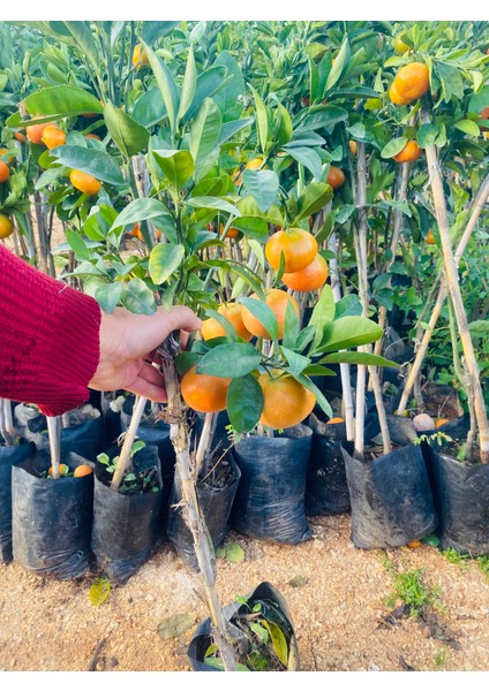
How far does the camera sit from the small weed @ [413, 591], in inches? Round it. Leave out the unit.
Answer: 50
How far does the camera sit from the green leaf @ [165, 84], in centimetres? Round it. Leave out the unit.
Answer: 60
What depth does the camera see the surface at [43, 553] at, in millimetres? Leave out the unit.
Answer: 1333
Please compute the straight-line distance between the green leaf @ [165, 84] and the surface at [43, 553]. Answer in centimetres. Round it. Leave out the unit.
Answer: 105
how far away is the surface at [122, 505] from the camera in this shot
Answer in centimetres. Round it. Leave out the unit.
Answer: 129
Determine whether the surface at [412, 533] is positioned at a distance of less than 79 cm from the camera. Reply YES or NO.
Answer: NO
